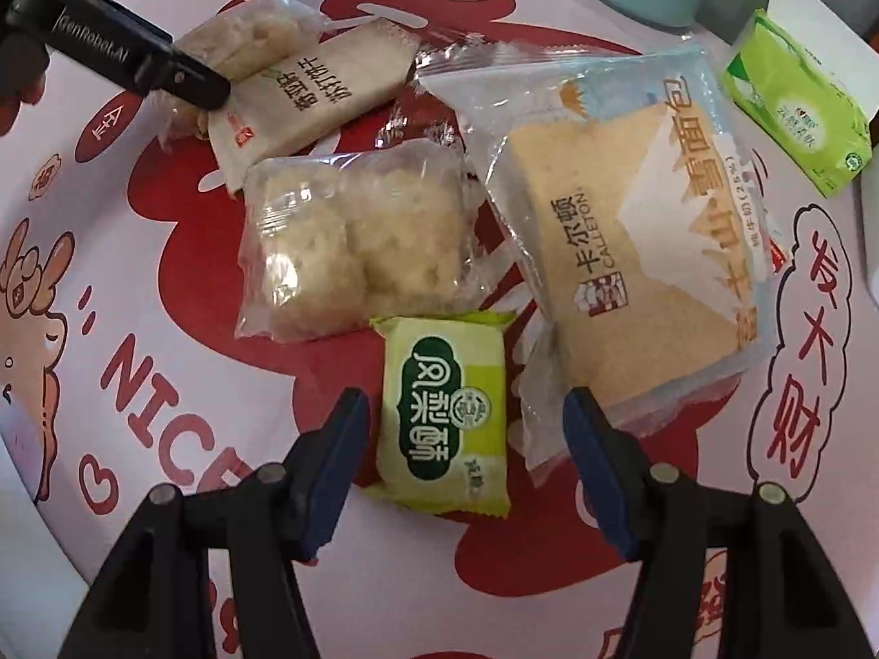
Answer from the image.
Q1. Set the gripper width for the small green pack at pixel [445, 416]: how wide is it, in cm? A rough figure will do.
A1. Roughly 4 cm.

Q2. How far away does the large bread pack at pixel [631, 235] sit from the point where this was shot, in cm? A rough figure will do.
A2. I'd say 11 cm.

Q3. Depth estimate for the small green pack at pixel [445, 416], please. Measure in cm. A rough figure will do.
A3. The camera is 12 cm from the small green pack at pixel [445, 416].

